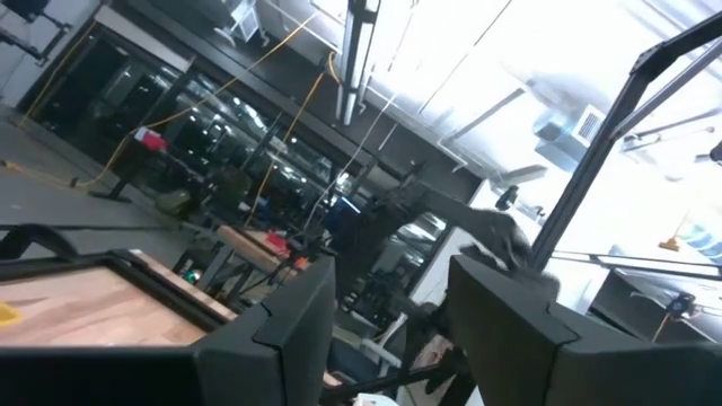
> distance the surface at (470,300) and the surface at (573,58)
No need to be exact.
about 3.2 m
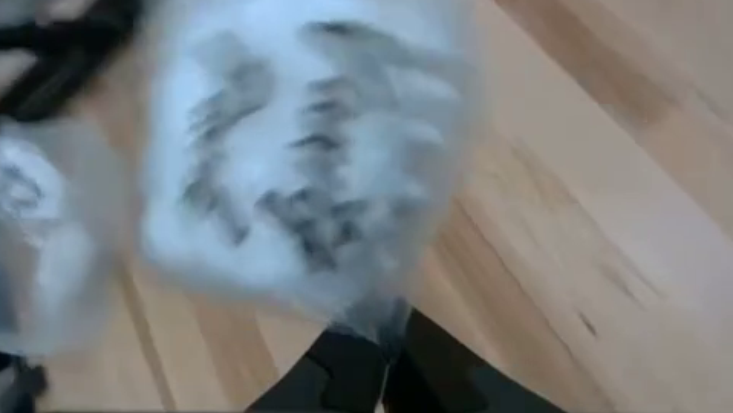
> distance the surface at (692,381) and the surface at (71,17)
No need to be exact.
about 0.6 m
